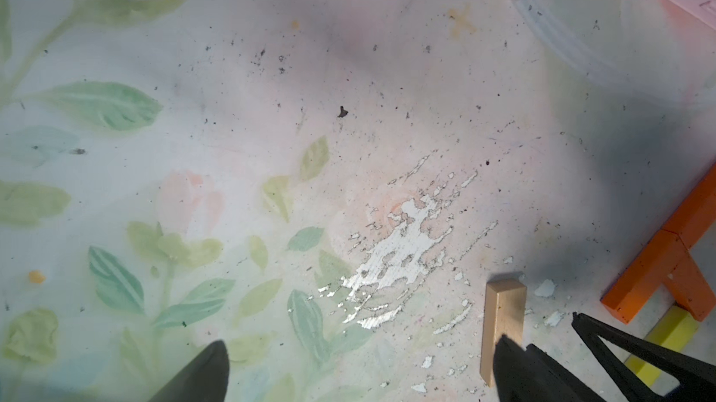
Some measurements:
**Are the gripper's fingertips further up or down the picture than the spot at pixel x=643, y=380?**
Up

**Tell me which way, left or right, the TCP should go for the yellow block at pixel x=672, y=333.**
Right

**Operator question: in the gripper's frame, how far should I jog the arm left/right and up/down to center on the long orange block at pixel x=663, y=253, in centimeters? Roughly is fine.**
29 centimeters right / 9 centimeters down

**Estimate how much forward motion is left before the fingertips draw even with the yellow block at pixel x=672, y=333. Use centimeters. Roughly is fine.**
14 centimeters

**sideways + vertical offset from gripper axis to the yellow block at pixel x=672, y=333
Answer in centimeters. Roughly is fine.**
32 centimeters right / 18 centimeters down

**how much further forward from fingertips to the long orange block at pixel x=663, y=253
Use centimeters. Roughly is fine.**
15 centimeters

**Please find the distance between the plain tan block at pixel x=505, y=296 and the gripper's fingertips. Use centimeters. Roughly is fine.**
20 centimeters

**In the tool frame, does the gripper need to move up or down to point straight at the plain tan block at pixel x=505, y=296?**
Down

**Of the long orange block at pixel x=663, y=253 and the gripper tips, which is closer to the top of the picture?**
The long orange block at pixel x=663, y=253

